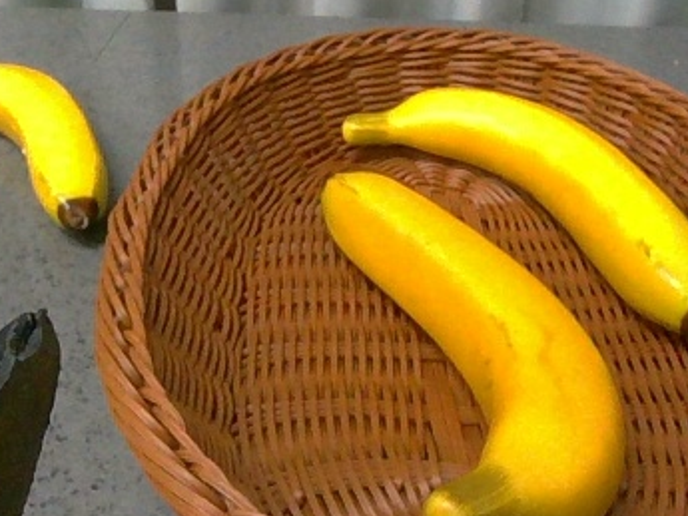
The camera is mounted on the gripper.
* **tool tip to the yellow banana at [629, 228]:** 0.243 meters.
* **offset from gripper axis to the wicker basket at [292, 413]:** Left by 0.008 meters, down by 0.140 meters.
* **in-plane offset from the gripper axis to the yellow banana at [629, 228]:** Right by 0.124 meters, down by 0.112 meters.
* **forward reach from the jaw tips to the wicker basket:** 0.110 meters.
